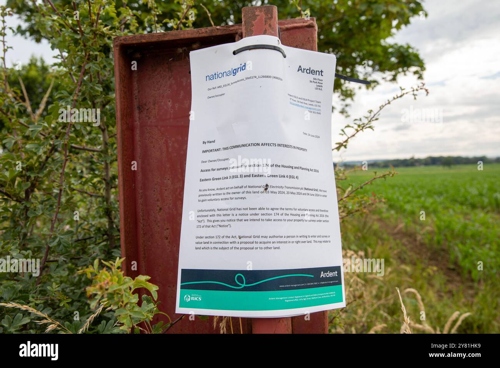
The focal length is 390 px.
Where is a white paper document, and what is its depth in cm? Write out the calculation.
Position in the image: (260, 186)
Edge pixels: (258, 316), (262, 35)
Apparent size = √((262 − 258)² + (316 − 35)²) = 281 px
Physical size ≈ 29.3 cm
Depth = focal length × physical size / apparent size = 390 × 29.3 / 281 = 40.7 cm
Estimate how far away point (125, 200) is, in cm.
48.3
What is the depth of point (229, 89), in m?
0.424
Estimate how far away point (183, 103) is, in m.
0.502
